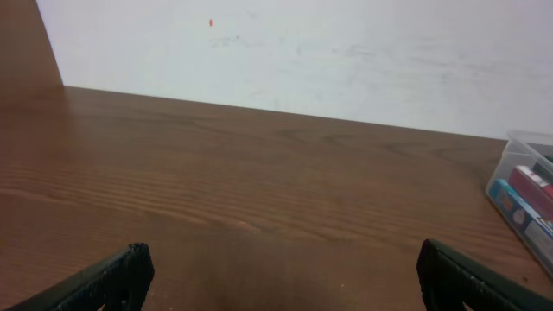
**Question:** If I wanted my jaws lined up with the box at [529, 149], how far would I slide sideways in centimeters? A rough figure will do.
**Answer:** 32 cm right

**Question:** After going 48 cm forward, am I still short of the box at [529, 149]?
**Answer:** no

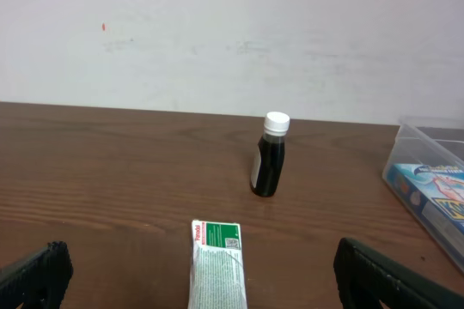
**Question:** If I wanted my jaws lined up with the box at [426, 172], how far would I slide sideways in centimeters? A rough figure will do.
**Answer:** 31 cm right

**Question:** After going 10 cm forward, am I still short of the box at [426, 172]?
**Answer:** yes

